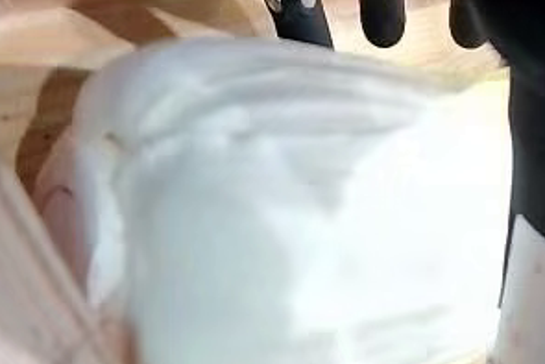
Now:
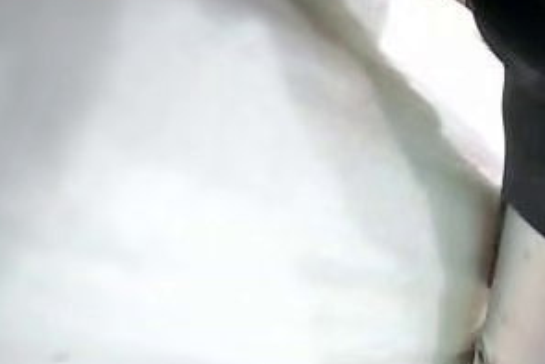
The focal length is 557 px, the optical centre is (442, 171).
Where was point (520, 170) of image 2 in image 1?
on the gripper
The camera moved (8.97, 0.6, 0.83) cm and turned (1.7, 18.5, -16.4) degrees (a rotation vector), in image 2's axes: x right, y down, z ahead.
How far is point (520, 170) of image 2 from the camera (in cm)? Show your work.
In image 1: it moves with the camera, so can't triangulate
Depth by eye ≈ 7.6 cm
